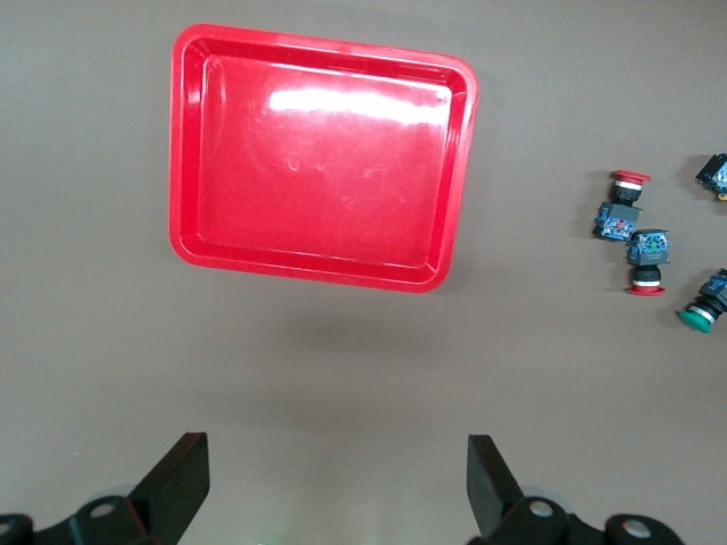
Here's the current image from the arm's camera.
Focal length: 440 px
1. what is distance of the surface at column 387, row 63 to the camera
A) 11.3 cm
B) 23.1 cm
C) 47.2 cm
C
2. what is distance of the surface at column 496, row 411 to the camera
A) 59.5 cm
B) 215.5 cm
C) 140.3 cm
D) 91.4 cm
A
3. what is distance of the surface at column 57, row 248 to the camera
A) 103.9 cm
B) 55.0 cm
B
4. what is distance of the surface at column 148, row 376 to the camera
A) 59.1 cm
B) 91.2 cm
A
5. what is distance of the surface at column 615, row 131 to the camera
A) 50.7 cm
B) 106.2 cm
A
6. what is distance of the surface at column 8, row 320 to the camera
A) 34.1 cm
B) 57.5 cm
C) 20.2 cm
B
